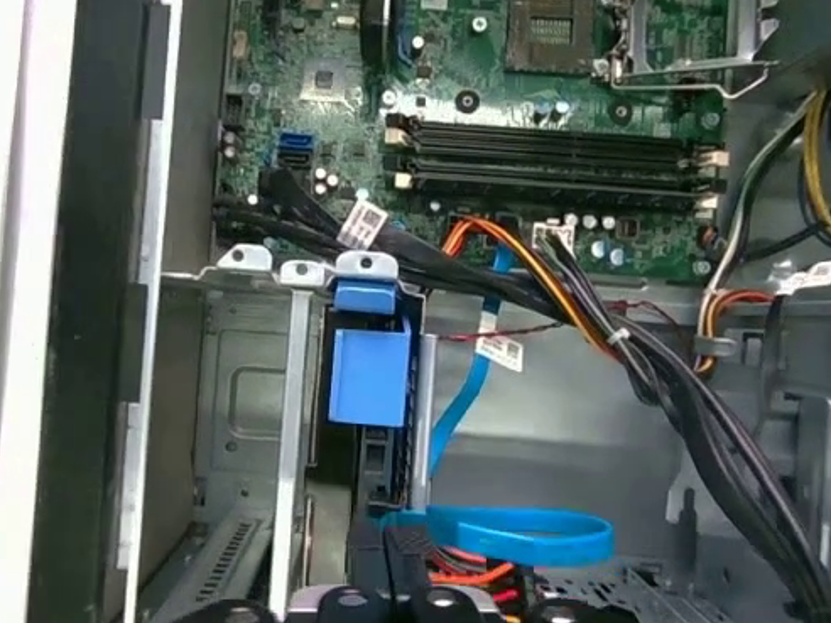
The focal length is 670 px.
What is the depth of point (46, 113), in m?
0.354
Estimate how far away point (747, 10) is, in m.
0.300
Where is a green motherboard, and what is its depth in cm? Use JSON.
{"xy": [500, 34], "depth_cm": 32.9}
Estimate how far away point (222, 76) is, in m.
0.323
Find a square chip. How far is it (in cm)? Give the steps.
Pixel: (549, 34)
Endpoints: (509, 30), (592, 32)
Size in the image = √((592 − 509)² + (32 − 30)²) = 83 px
Physical size ≈ 4.0 cm
Depth = focal length × physical size / size in the image = 670 × 4.0 / 83 = 32.3 cm
